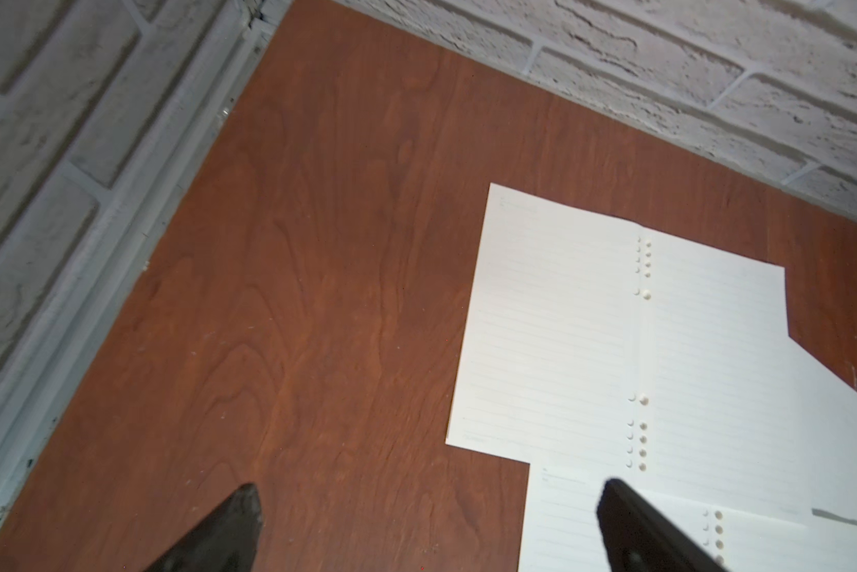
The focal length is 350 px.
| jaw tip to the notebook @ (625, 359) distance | 10 inches |
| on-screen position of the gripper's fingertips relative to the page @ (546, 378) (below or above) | below |
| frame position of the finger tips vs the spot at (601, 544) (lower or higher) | higher |
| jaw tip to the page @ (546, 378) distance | 8 inches |
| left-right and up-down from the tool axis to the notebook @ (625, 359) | right 6 inches / down 4 inches |
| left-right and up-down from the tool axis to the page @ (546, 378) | right 4 inches / down 4 inches |
